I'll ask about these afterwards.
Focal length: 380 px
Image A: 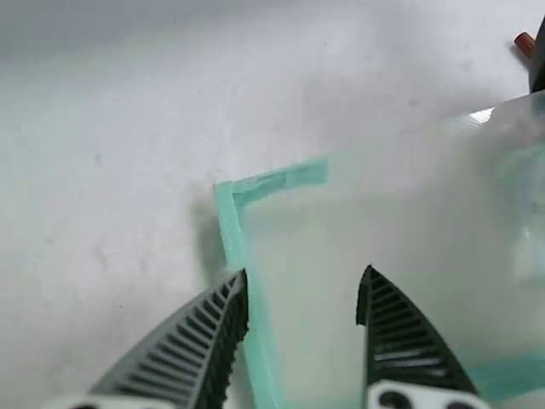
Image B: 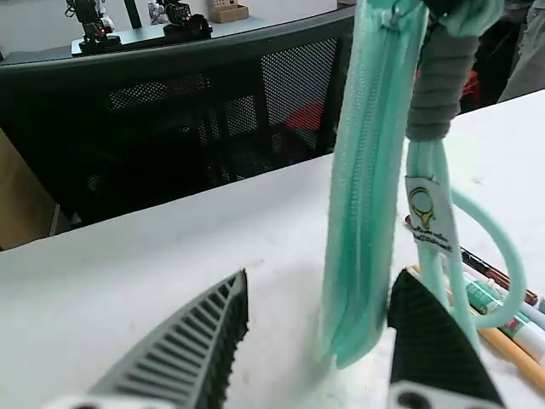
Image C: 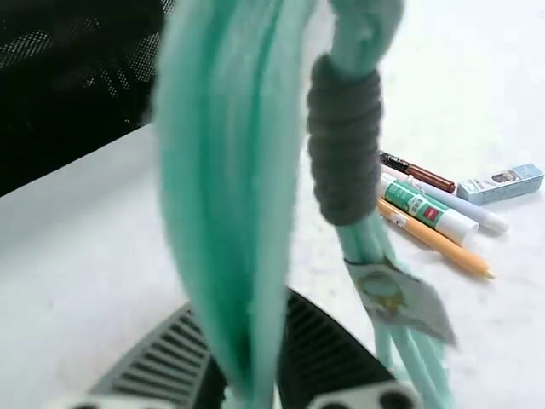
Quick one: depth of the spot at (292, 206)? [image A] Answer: 222 mm
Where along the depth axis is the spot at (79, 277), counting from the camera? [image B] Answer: 412 mm
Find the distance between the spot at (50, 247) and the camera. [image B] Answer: 469 mm
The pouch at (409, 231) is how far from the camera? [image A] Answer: 204 mm
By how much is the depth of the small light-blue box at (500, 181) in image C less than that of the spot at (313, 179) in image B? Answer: 183 mm
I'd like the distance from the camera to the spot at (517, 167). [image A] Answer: 232 mm
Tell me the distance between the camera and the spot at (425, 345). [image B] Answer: 96 mm
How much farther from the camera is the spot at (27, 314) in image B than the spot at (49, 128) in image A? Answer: 118 mm
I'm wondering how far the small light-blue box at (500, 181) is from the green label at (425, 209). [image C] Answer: 61 mm
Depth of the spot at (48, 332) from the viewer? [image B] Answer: 356 mm
